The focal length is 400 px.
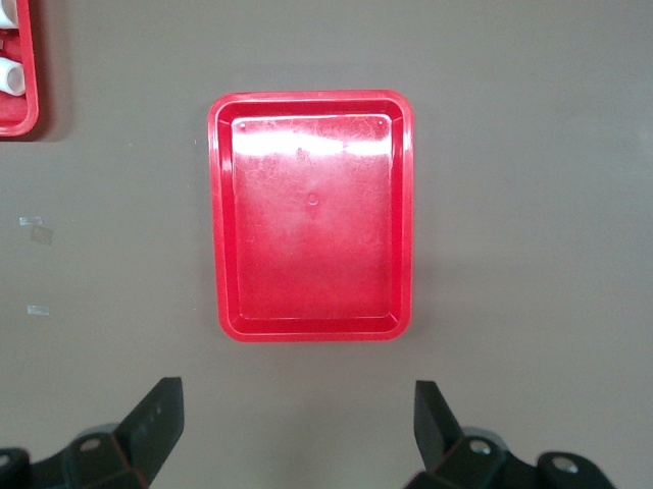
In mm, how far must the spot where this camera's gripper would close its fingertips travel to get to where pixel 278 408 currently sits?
473

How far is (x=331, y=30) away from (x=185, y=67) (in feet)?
0.659

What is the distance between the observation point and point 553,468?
95 millimetres

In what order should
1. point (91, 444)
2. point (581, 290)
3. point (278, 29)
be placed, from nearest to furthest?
point (91, 444) → point (278, 29) → point (581, 290)

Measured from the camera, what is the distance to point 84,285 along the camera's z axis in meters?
0.570

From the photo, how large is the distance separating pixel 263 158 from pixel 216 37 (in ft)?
0.556

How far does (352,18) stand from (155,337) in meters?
0.525

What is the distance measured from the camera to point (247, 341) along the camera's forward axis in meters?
0.548

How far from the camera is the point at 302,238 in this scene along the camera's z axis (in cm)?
55.6

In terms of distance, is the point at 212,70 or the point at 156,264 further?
the point at 156,264

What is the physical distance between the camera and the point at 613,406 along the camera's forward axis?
589 millimetres

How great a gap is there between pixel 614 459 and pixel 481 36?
0.656 m

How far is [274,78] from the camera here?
527 millimetres

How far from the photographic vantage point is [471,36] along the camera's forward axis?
51.6cm

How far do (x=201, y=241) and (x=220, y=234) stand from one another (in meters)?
0.050

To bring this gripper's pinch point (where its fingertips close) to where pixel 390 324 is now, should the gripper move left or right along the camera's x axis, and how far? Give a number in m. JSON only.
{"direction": "right", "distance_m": 0.096}

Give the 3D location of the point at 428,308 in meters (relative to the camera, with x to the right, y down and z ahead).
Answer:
(0.143, 0.090, 0.570)

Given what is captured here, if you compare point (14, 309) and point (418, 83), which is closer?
point (418, 83)

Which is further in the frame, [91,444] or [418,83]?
[418,83]

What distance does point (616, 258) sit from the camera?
55.7 centimetres

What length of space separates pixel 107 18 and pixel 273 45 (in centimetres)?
22.3

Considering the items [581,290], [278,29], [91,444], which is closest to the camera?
[91,444]

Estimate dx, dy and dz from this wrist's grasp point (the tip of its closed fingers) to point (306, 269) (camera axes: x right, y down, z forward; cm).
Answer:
(-2.1, -2.7, 39.9)

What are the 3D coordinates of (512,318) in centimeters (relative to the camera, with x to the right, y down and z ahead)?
(26.7, 10.5, 57.1)

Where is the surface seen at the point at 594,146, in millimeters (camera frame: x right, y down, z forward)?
(363, -137, 535)

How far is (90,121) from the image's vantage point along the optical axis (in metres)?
0.536

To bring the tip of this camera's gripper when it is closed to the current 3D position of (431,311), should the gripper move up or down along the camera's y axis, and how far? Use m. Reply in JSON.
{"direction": "down", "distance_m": 0.035}
